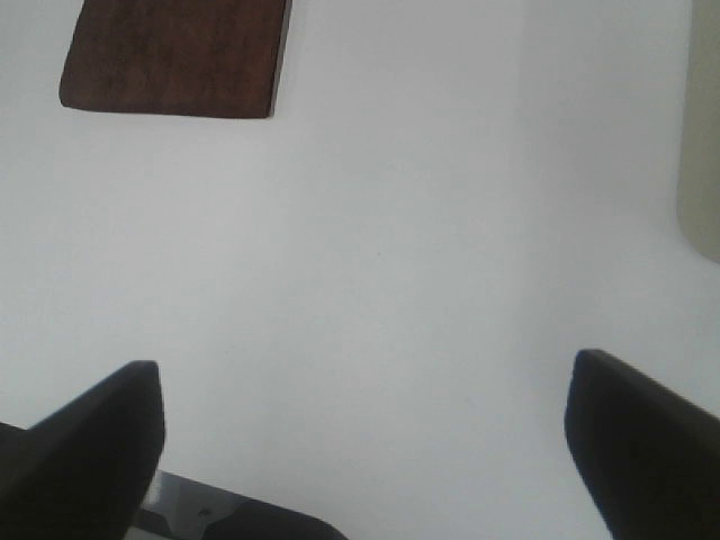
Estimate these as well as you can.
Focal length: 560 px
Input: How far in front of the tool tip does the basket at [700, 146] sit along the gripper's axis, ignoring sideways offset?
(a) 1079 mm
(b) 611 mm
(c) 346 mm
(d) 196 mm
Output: d
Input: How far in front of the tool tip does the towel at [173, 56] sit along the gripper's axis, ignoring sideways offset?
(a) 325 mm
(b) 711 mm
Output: a
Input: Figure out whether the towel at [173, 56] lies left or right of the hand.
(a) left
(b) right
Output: a
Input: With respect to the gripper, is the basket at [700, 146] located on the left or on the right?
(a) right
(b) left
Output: a
